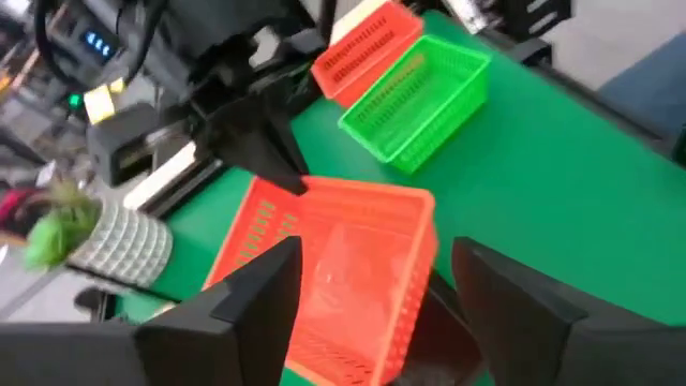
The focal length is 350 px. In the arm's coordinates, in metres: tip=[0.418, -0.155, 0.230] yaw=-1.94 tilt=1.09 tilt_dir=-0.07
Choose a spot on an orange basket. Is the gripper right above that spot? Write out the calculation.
Orange basket: at (360, 221)
Going straight down, the gripper lands at: (505, 378)
Error right in the image ≈ -0.060 m
Error up in the image ≈ 0.097 m
Image right, in the arm's axes = (cos(yaw), sin(yaw)) = (cos(-1.94), sin(-1.94)) = (-0.361, -0.933)
Image up, in the arm's axes = (-sin(yaw), cos(yaw)) = (0.933, -0.361)
Move = error right * image right + error up * image up = -0.060 * (-0.361, -0.933) + 0.097 * (0.933, -0.361) = (0.112, 0.021) m
Goal = tip + move = (0.418, -0.155) + (0.112, 0.021) = (0.530, -0.134) m
Length of the move = sqrt(0.112^2 + 0.021^2) = 0.114 m
Lined up (within 0.02 m)? 0.114 >= 0.02, so no
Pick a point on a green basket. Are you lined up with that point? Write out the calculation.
Green basket: at (427, 94)
Going straight down, the gripper lands at: (505, 378)
Error right in the image ≈ -0.003 m
Error up in the image ≈ 0.327 m
Image right, in the arm's axes = (cos(yaw), sin(yaw)) = (cos(-1.94), sin(-1.94)) = (-0.361, -0.933)
Image up, in the arm's axes = (-sin(yaw), cos(yaw)) = (0.933, -0.361)
Move = error right * image right + error up * image up = -0.003 * (-0.361, -0.933) + 0.327 * (0.933, -0.361) = (0.306, -0.115) m
Goal = tip + move = (0.418, -0.155) + (0.306, -0.115) = (0.724, -0.270) m
Length of the move = sqrt(0.306^2 + (-0.115)^2) = 0.327 m
Lined up (within 0.02 m)? 0.327 >= 0.02, so no
